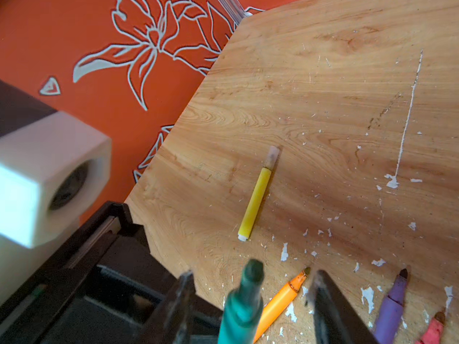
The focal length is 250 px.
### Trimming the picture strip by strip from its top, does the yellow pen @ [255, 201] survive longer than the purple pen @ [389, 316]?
no

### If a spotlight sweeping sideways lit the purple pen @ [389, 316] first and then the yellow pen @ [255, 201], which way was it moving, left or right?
left

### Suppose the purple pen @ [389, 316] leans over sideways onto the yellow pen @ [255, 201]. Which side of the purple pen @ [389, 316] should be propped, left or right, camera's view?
left

